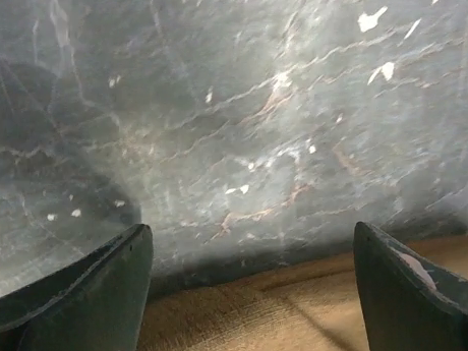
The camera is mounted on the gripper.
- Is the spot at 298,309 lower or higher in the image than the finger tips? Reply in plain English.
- In the image, the spot at 298,309 appears lower than the finger tips.
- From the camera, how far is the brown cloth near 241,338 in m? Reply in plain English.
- 0.180 m.
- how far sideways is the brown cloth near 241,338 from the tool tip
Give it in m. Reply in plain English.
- Probably 0.004 m to the left.
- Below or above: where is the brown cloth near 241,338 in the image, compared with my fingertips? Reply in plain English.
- The brown cloth near 241,338 appears below the fingertips in the image.
